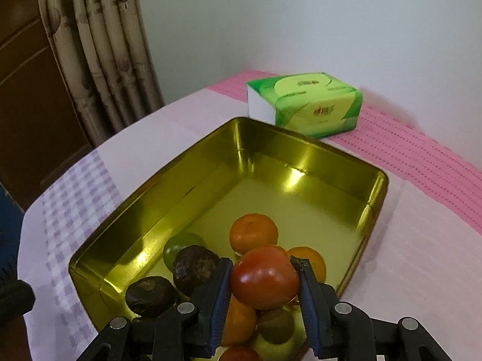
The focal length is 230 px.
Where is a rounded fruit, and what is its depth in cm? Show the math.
Position in the image: (265, 281)
Opposite edges: (233, 295), (292, 264)
Apparent size = √((292 - 233)² + (295 - 264)²) = 67 px
Physical size ≈ 3.2 cm
Depth = focal length × physical size / apparent size = 230 × 3.2 / 67 = 11.0 cm
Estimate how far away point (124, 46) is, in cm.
68.5
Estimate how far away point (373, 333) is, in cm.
6.2
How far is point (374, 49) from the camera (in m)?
0.279
